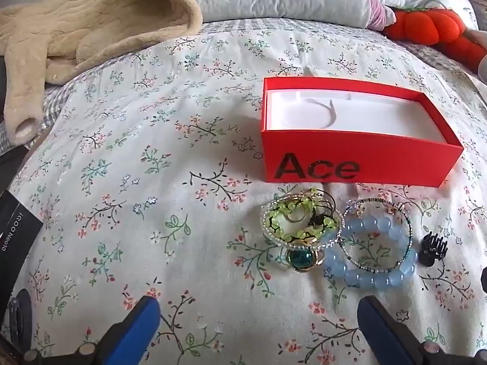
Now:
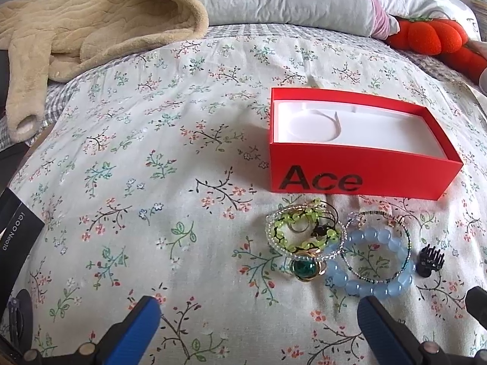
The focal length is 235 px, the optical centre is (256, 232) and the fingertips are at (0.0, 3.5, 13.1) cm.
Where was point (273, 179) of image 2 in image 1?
[267, 168]
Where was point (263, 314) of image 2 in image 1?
[259, 306]
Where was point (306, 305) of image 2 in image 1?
[304, 296]
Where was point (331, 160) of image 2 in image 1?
[326, 146]
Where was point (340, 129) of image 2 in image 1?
[335, 116]
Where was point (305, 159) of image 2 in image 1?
[299, 146]
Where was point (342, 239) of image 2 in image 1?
[340, 227]
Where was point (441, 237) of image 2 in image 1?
[444, 225]
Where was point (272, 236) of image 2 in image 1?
[267, 226]
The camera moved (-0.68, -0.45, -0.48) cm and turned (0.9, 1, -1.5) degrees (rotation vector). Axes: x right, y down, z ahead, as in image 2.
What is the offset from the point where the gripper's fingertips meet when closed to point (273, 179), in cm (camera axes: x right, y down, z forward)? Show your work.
In image 1: (267, 168)
Lens distortion: small
Corrected for the turn = (267, 168) rotated by (-0.9, -1, 1.5) degrees = (264, 172)
Shift in x = 264 - 273 = -9 px, too small to triangulate
Depth by eye ≈ 19.1 cm
Right of the camera = (x - centre x) * depth / focal length = (273 - 256) * 19.1 / 235 = 1.4 cm
Down from the camera = (y - centre y) * depth / focal length = (179 - 232) * 19.1 / 235 = -4.3 cm
From the fingertips = (right, down, depth) - fingertips = (1.4, -4.3, 19.1) - (0.0, 3.5, 13.1) = (1.4, -7.8, 6.0) cm
Between the fingers? no
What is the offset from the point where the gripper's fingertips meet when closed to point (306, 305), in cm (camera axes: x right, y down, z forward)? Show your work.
In image 1: (304, 296)
Lens distortion: small
Corrected for the turn = (304, 296) rotated by (-0.9, -1, 1.5) degrees = (298, 301)
Shift in x = 298 - 306 = -8 px, too small to triangulate
Depth by eye ≈ 15.6 cm
Right of the camera ≈ 3.5 cm
Down from the camera ≈ 5.1 cm
From the fingertips = (right, down, depth) - fingertips = (3.5, 5.1, 15.6) - (0.0, 3.5, 13.1) = (3.5, 1.6, 2.5) cm
Between the fingers? no
